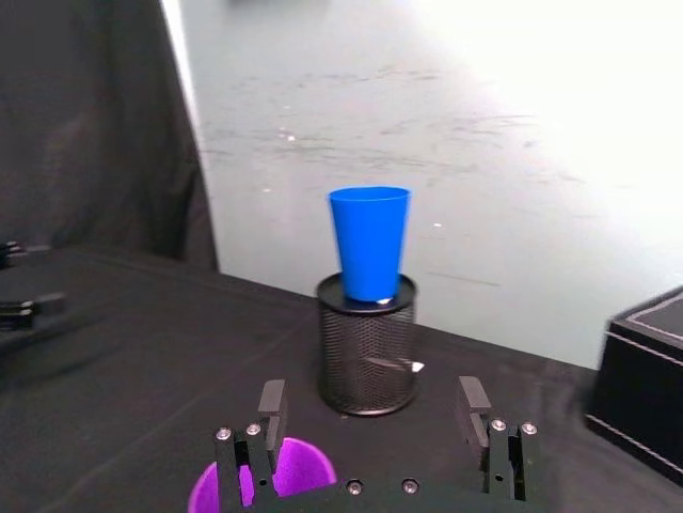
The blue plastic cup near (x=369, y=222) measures 1.9 inches across.
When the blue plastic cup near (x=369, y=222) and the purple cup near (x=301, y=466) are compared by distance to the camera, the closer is the purple cup.
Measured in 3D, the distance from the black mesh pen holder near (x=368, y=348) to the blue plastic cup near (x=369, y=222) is 3.9 inches.
